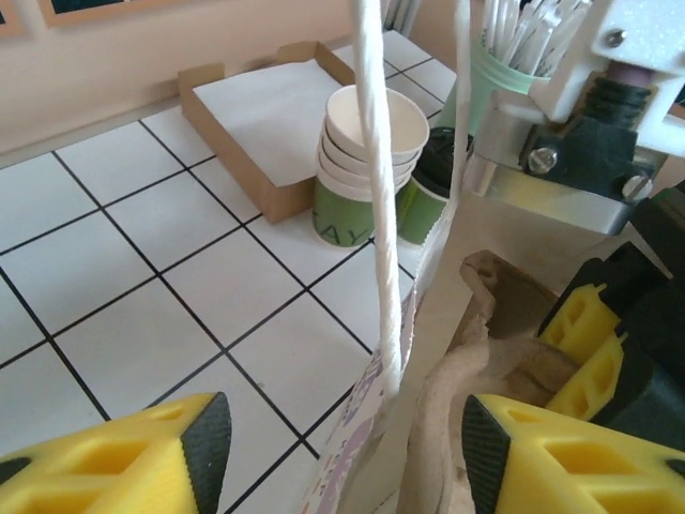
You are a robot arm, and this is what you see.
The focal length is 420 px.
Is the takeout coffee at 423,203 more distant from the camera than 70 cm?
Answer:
no
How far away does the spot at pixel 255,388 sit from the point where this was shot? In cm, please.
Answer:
approx. 35.8 cm
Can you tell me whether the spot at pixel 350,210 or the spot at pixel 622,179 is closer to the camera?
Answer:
the spot at pixel 622,179
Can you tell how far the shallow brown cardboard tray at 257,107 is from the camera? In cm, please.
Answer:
approx. 50.9 cm
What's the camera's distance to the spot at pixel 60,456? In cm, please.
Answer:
approx. 6.5 cm
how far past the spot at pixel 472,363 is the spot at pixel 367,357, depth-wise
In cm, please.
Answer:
approx. 26.1 cm
